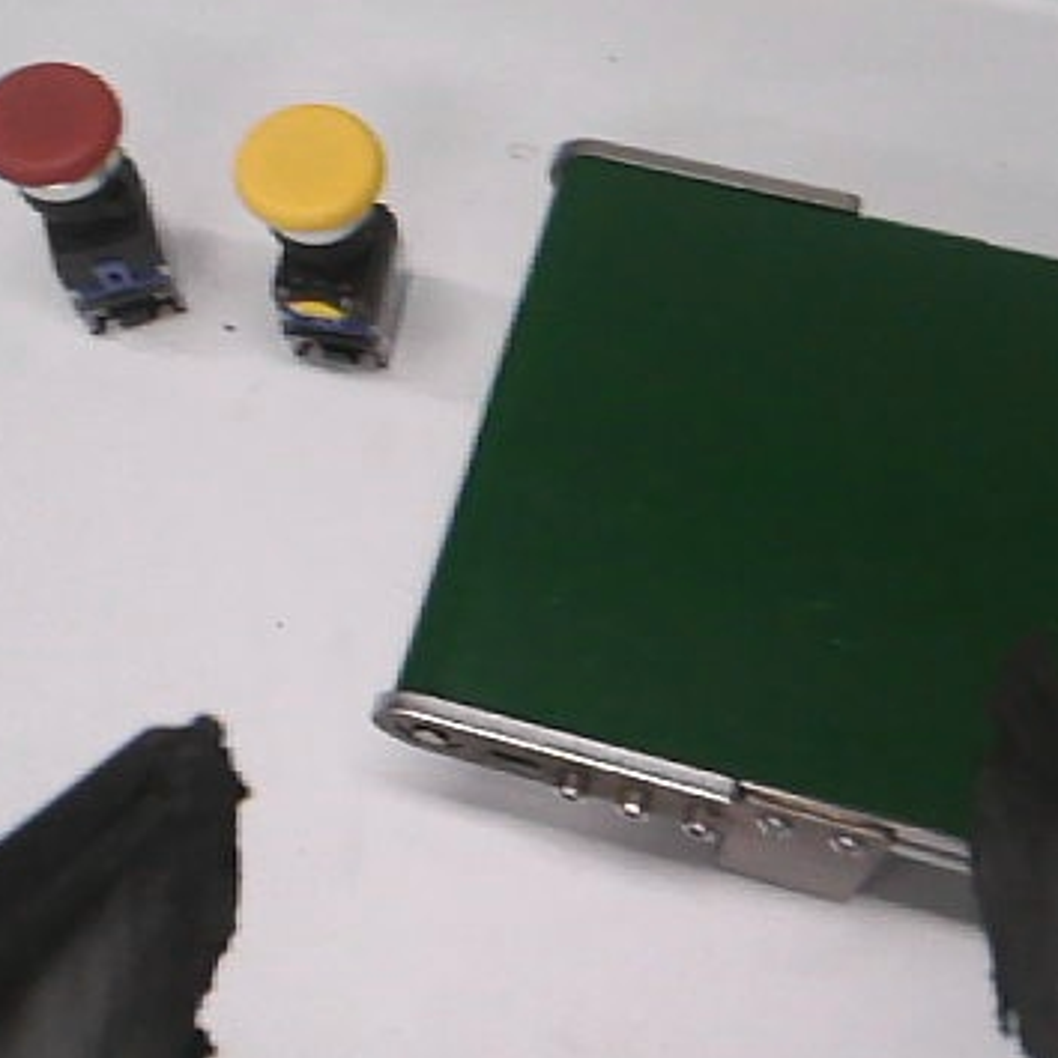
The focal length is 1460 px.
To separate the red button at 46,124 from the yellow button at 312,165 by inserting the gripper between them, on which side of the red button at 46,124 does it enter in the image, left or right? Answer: Right
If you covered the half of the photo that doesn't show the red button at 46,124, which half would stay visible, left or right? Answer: Left
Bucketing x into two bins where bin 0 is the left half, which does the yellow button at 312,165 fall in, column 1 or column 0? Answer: Column 0
